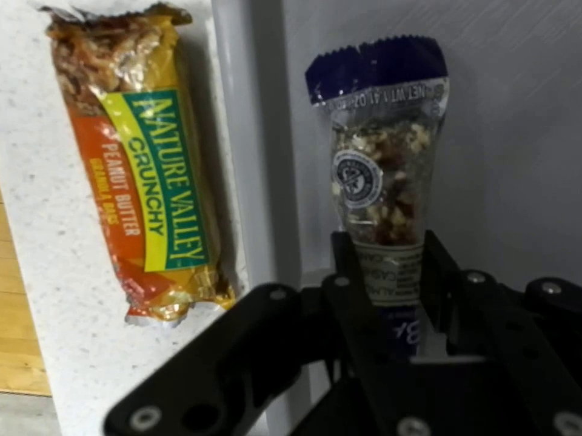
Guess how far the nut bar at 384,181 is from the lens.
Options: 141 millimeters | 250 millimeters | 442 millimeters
141 millimeters
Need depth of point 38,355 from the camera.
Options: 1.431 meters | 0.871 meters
1.431 meters
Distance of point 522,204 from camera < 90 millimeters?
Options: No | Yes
No
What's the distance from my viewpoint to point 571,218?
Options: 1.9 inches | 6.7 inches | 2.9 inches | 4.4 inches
6.7 inches
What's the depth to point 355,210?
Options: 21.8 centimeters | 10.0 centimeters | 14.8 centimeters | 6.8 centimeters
14.8 centimeters
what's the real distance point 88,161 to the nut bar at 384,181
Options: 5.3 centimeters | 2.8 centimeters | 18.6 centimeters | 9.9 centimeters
9.9 centimeters
